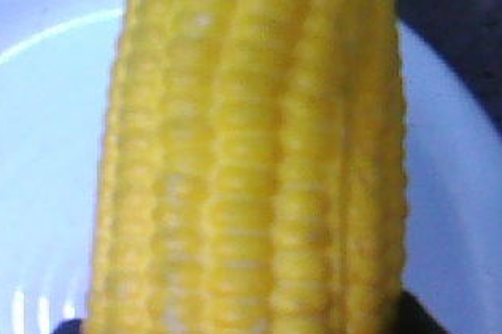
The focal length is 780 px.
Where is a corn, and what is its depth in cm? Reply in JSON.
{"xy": [251, 240], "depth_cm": 9.2}
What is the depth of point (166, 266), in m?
0.094
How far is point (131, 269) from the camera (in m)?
0.097
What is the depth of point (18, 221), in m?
0.204
